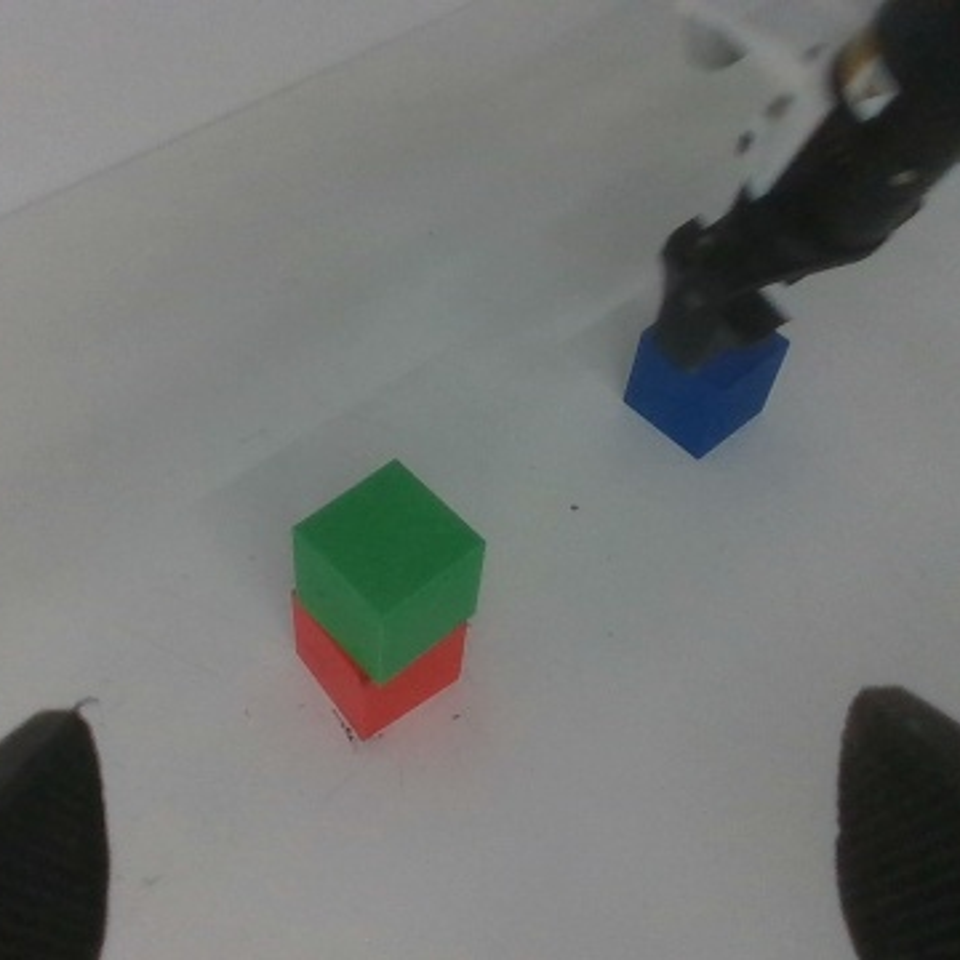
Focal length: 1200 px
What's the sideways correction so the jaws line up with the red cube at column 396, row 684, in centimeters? Left by 1.7 cm
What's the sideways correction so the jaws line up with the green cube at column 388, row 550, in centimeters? Left by 1.8 cm
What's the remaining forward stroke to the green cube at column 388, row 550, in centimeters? 28.5 cm
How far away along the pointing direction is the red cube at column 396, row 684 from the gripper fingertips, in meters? 0.306 m
